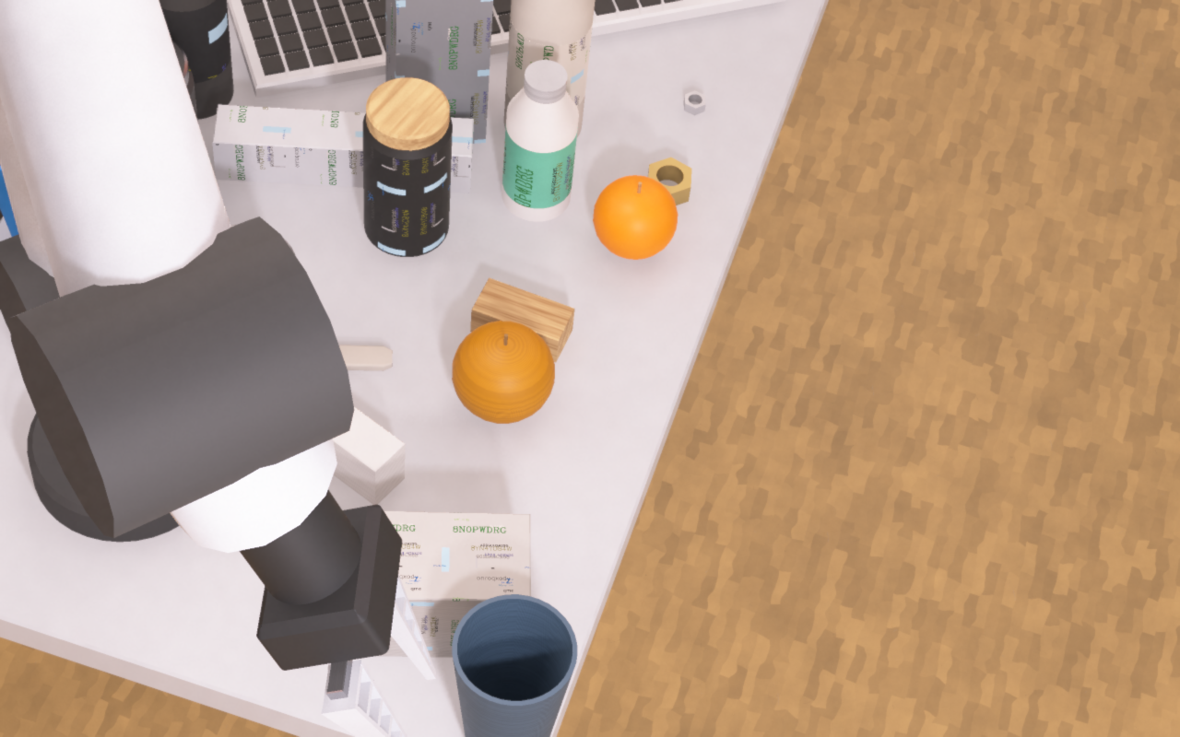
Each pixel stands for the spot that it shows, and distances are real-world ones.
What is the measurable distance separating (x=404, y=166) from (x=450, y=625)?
0.331m

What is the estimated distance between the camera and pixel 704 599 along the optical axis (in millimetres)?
2393

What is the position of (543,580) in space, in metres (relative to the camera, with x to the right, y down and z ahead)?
(-0.031, 0.140, 1.493)

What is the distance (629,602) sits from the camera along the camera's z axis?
2383 millimetres

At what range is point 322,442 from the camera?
2.996 feet

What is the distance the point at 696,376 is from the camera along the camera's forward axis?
2.562m

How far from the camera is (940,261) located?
2686 millimetres

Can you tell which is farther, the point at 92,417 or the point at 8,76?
the point at 8,76

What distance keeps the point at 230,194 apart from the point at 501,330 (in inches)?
10.44

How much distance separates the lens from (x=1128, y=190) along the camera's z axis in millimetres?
2774

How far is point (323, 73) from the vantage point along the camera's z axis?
172.3 cm

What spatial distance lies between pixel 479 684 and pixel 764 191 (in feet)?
4.637

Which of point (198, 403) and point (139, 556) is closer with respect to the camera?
point (198, 403)

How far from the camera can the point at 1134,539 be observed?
2.476 meters

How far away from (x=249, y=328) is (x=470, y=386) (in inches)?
25.89

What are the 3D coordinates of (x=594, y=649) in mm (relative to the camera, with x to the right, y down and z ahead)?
(4, 293, 2348)

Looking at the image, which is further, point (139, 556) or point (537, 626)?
point (139, 556)
